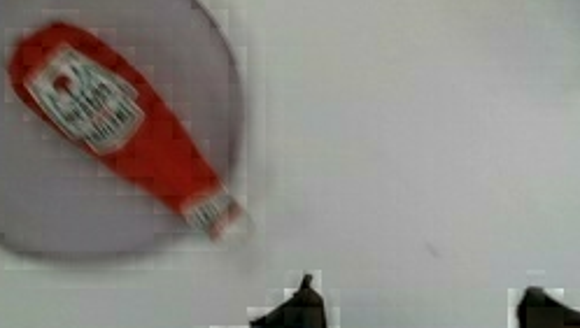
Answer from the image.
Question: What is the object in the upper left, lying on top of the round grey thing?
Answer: A red ketchup bottle

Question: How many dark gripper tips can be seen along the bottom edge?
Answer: There are two dark gripper tips.

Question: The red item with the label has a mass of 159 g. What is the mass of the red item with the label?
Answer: Its mass is 159 g.

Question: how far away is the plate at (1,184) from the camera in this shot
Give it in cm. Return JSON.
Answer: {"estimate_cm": 52.4}

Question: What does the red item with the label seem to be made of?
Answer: It seems to be made of plastic.

